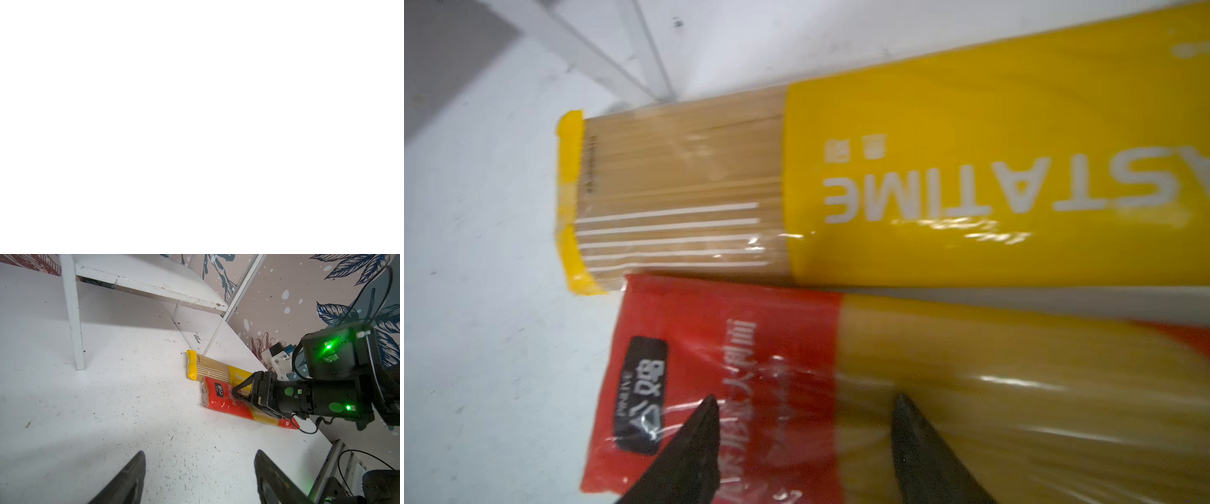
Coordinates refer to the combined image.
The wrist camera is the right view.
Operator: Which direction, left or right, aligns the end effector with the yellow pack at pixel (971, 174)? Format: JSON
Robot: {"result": "right"}
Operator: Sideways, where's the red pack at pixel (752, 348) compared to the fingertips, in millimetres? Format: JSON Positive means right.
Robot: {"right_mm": -17}
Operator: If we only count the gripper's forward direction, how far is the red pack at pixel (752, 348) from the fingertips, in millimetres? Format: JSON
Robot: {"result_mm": 11}
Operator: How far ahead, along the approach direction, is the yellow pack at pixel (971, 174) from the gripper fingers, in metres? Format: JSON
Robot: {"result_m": 0.023}
